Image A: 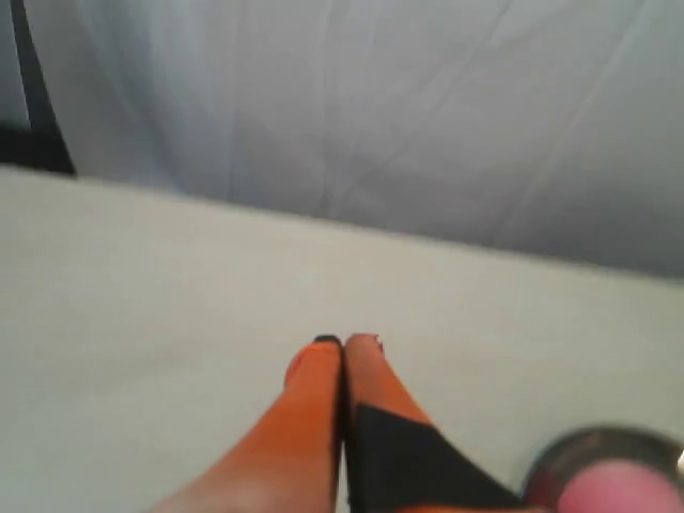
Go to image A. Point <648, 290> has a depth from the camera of 26 inches.
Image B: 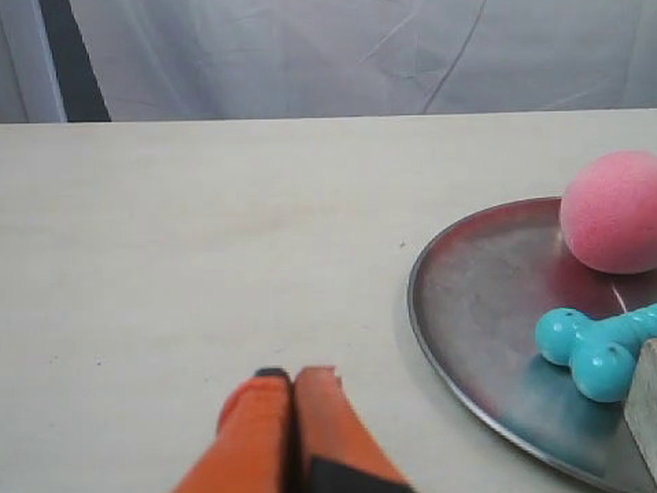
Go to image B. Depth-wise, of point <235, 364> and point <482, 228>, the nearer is point <235, 364>.
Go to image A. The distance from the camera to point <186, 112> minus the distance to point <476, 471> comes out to 24 inches.
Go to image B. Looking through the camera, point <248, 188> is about 22 inches away.
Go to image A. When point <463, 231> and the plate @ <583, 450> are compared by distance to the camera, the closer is the plate @ <583, 450>.
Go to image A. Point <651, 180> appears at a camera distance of 28 inches.
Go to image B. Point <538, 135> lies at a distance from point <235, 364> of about 16 inches.
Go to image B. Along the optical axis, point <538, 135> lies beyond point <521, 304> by 9 inches.
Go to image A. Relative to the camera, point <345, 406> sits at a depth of 4 inches.
